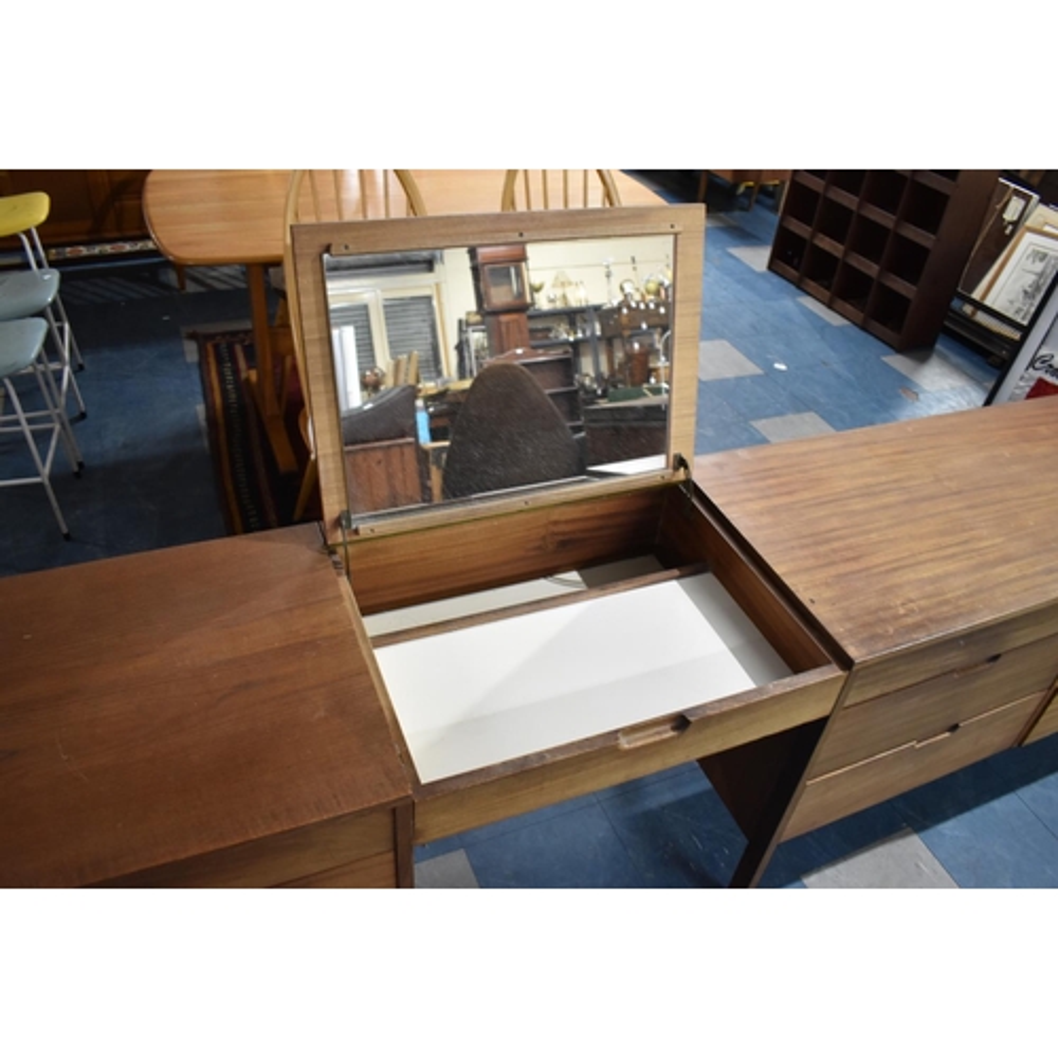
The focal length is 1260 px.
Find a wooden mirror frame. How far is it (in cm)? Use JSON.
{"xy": [487, 235], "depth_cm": 166.6}
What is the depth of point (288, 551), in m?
1.702
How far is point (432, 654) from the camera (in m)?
1.739
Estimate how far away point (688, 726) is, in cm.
157.6
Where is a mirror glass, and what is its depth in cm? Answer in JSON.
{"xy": [498, 367], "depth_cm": 174.5}
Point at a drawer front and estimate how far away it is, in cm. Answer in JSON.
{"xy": [618, 754], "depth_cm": 155.0}
